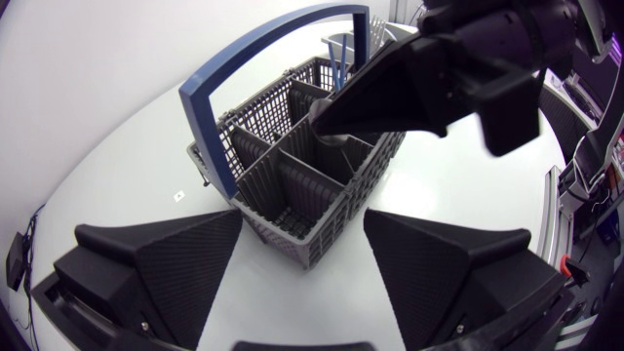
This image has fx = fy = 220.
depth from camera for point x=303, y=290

It's roughly 213 mm from the lens.

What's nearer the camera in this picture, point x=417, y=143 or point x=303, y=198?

Going with point x=303, y=198.

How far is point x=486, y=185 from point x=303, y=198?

298 mm or so.

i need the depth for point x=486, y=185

264 mm from the camera.

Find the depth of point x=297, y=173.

196 mm, roughly.

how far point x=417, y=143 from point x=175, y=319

Somewhere around 371 mm.

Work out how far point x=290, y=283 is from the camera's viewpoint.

220 mm.

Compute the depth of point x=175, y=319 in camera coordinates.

That's 49 mm.

